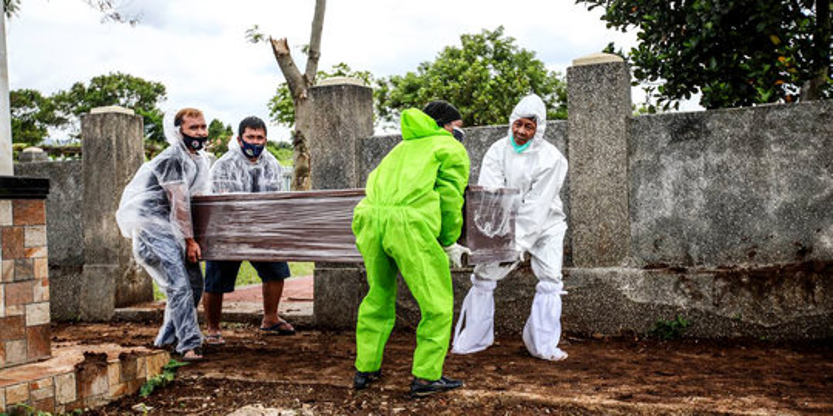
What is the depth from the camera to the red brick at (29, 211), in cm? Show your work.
Edges: (12, 212), (46, 212)
Actual span across the line of sight ≈ 20.1 cm
Apparent span = 46 - 12 = 34 px
Focal length ≈ 680 px
Distance = focal length × actual span / apparent span = 680 × 20.1 / 34 = 402.0 cm
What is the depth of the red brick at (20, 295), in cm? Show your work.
Edges: (4, 294), (33, 294)
Actual span across the line of sight ≈ 16.9 cm
Apparent span = 33 - 4 = 29 px
Distance = focal length × actual span / apparent span = 680 × 16.9 / 29 = 396.3 cm
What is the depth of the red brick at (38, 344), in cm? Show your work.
Edges: (38, 325), (38, 360)
Actual span across the line of sight ≈ 20.8 cm
Apparent span = 360 - 325 = 35 px
Distance = focal length × actual span / apparent span = 680 × 20.8 / 35 = 404.1 cm
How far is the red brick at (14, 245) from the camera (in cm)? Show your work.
Edges: (12, 226), (12, 259)
Actual span across the line of sight ≈ 19.0 cm
Apparent span = 259 - 226 = 33 px
Distance = focal length × actual span / apparent span = 680 × 19.0 / 33 = 391.5 cm
